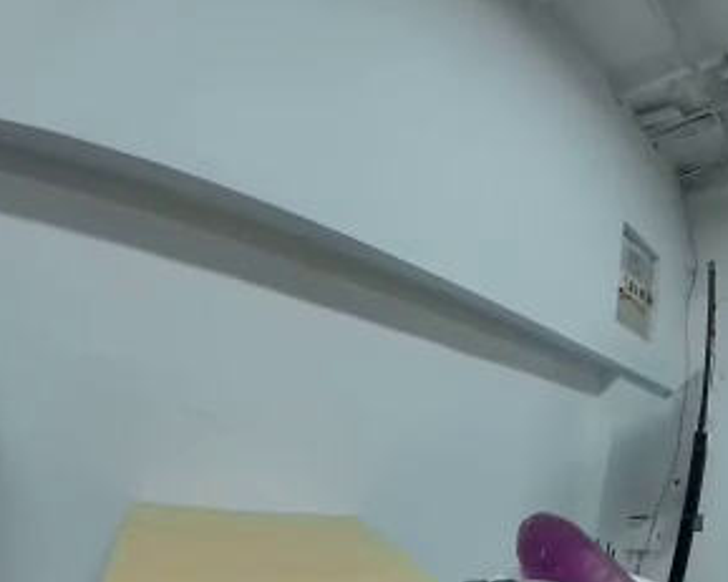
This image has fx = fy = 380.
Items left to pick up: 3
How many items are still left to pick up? There are 3 items left to pick up.
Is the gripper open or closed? Can't tell; its jaws aren't clearly visible.
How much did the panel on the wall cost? Can't tell from the photo.
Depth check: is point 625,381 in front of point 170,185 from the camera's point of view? No.
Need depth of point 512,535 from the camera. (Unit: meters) About 1.24 m.
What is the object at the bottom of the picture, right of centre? It is a rounded, shiny purple object that looks like an eggplant.
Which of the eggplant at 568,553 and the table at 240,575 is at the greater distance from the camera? The table.
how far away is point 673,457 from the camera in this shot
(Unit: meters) About 1.58 m.
